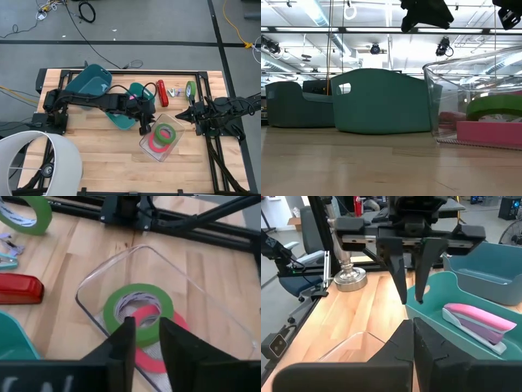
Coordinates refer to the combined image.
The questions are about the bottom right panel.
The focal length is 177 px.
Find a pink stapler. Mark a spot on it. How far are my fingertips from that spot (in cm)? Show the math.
Where the fingertips would meet: pixel (412, 325), depth ≈ 10.9 cm
Pink stapler: pixel (479, 321), depth ≈ 39.2 cm
Forward = object depth − fingertip depth = 39.2 − 10.9 = 28.3 cm
Right of the fingertips ≈ 17.6 cm
Down from the fingertips ≈ 4.0 cm
Straight-line distance = √(forward² + right² + down²) = √(28.3² + 17.6² + 4.0²) = 33.6 cm
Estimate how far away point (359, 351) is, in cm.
42.8
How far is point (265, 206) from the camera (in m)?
4.712
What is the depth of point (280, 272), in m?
0.800
